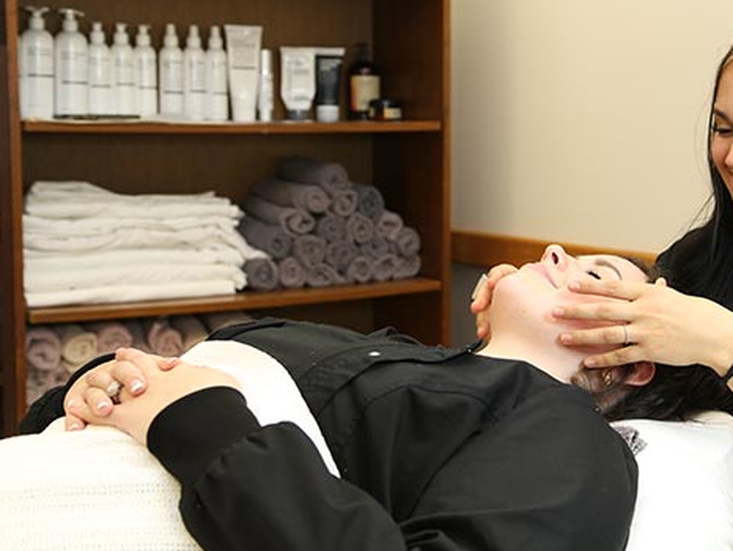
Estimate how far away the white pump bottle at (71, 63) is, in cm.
272.1
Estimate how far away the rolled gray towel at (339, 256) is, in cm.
306.4
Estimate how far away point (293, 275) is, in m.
2.97
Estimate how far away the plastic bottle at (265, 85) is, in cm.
304.7
